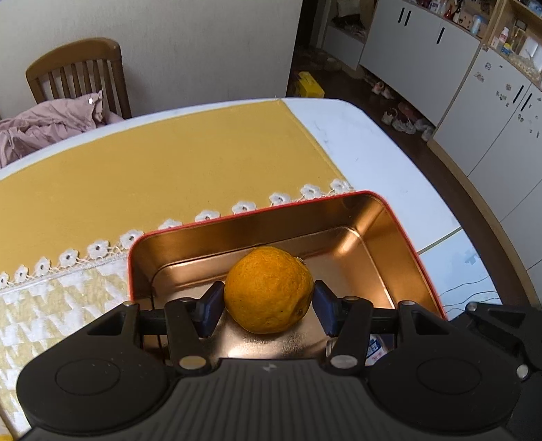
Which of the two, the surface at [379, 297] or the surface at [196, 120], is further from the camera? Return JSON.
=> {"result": "surface at [196, 120]"}
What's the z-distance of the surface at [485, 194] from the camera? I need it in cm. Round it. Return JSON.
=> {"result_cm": 131}
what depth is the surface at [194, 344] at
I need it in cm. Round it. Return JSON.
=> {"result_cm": 7}
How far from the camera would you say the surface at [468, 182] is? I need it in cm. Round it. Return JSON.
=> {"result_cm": 142}
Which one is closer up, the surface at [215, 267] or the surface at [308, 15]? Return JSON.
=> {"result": "surface at [215, 267]"}
